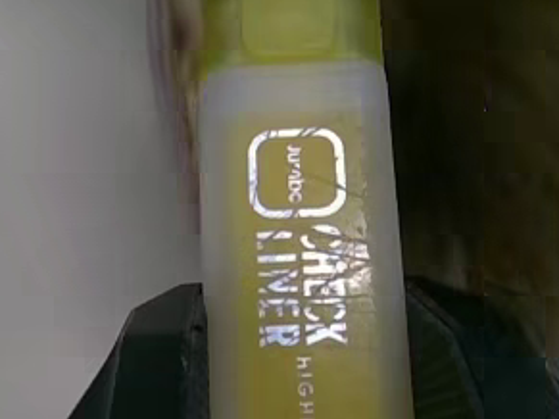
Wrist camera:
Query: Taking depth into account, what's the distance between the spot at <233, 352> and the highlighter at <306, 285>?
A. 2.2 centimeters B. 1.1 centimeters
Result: B.
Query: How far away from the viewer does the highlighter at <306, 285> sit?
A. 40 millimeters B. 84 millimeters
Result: B.
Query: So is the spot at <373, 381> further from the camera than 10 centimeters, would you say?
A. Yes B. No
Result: B.
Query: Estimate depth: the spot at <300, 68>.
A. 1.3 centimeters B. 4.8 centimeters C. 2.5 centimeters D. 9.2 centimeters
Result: D.
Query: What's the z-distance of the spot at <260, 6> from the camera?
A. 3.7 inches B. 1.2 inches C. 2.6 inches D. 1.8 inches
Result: A.
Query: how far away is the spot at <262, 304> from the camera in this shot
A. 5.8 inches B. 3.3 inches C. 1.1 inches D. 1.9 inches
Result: B.
